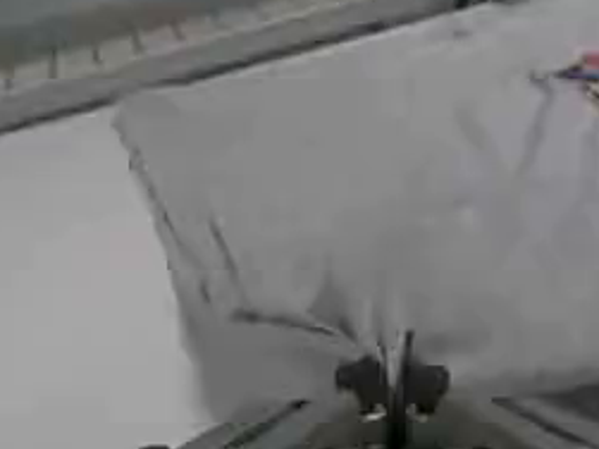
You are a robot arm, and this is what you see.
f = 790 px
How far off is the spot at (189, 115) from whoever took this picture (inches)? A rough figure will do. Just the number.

23

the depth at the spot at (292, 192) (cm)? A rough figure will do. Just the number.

45

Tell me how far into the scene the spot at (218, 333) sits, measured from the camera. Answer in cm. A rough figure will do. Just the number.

35

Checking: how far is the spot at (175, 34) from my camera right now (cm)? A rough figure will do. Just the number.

110

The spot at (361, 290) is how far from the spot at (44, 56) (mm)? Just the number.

908

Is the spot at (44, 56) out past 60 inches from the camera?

no

